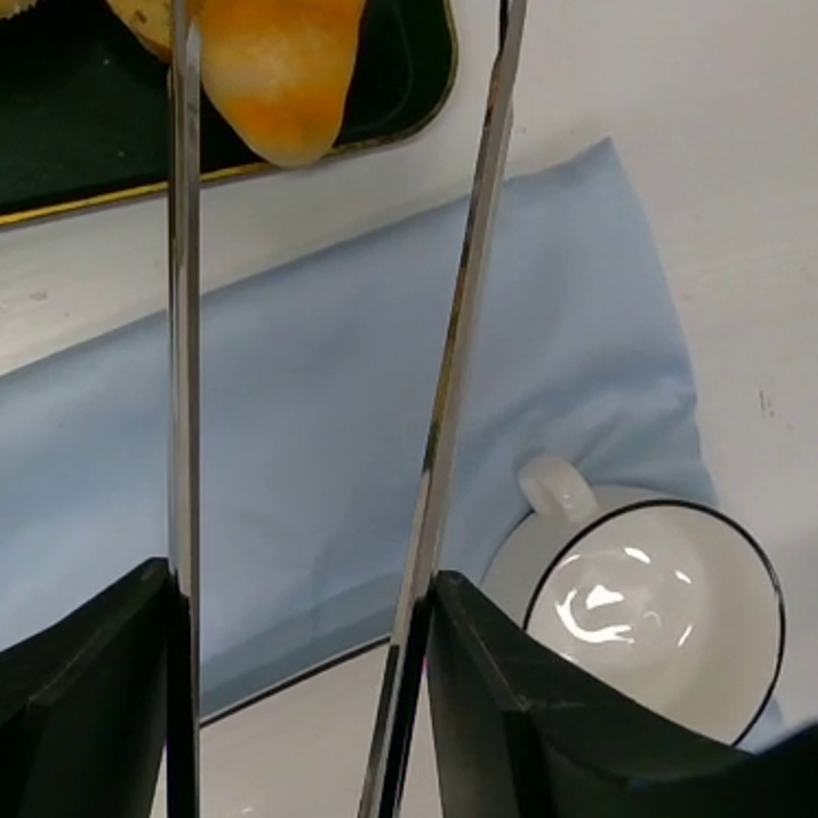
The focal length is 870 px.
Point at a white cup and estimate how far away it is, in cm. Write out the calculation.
Pixel: (643, 586)
Edge pixels: (515, 531), (780, 656)
Span in the image = √((780 - 515)² + (656 - 531)²) = 293 px
True span ≈ 10.9 cm
Distance = focal length × true span / span in the image = 870 × 10.9 / 293 = 32.4 cm
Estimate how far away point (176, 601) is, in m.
0.15
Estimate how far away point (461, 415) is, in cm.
31.9
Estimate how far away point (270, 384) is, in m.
0.31
